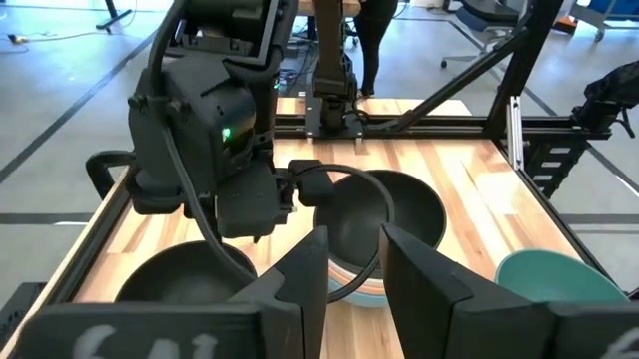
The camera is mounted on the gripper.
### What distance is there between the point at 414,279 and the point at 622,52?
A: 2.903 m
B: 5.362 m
B

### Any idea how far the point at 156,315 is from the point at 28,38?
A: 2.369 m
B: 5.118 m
B

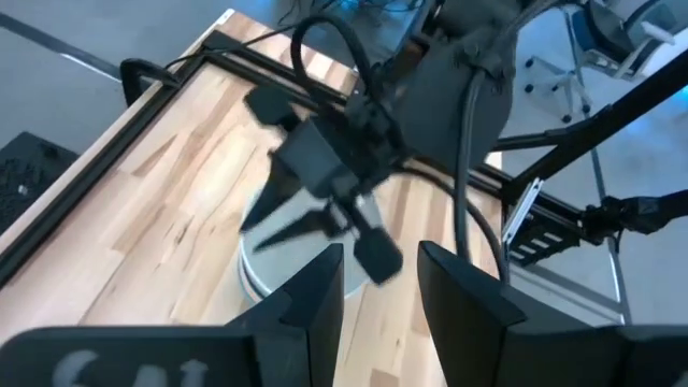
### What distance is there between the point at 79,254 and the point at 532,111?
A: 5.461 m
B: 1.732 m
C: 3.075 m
C

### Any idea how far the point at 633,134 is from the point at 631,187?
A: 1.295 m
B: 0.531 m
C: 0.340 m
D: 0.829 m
D

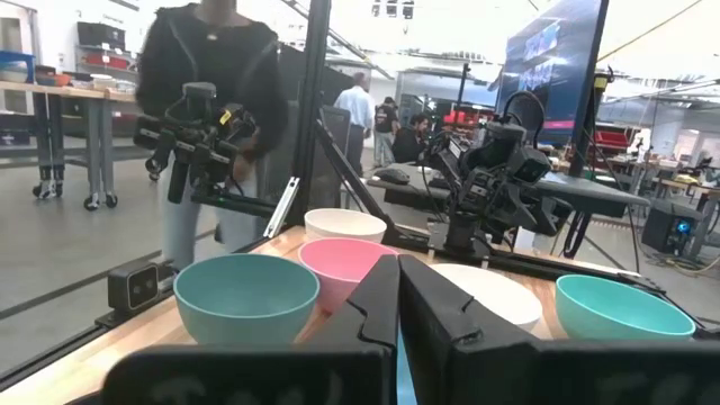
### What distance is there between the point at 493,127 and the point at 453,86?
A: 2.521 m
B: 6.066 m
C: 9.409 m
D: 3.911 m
D

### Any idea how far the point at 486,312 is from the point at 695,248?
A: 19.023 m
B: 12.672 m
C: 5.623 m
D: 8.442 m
C

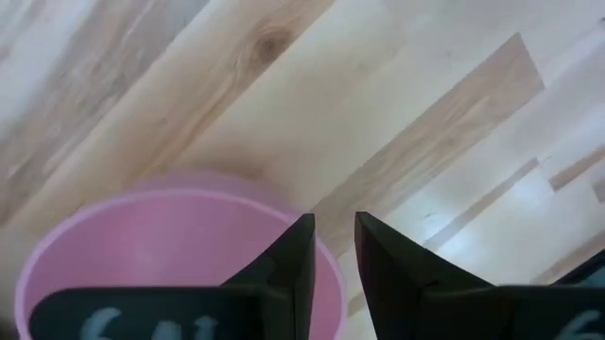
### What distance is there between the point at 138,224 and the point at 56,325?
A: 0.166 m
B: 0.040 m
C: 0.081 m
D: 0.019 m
A

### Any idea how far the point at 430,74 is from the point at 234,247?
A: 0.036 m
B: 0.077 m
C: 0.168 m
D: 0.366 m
C

